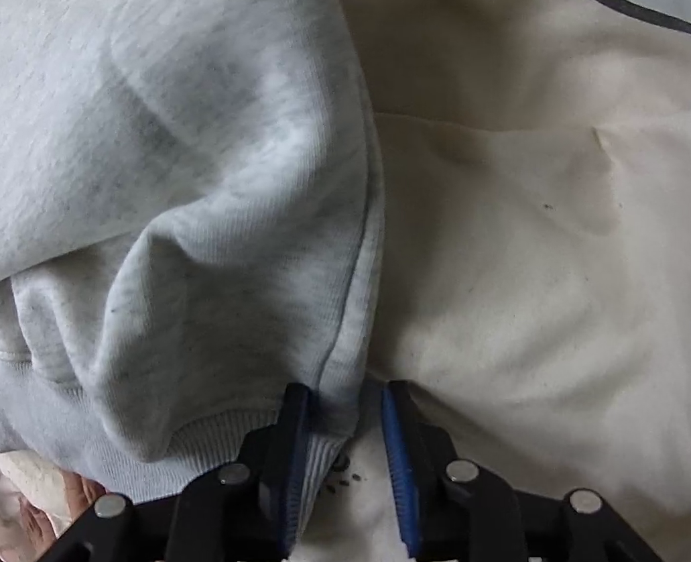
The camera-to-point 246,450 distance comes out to 86 millimeters.
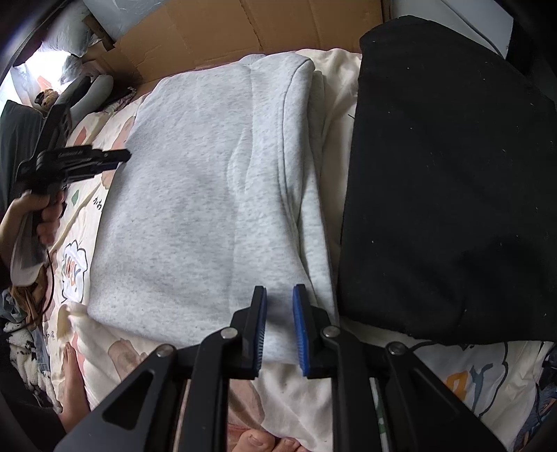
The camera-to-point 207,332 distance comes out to 134 millimeters.
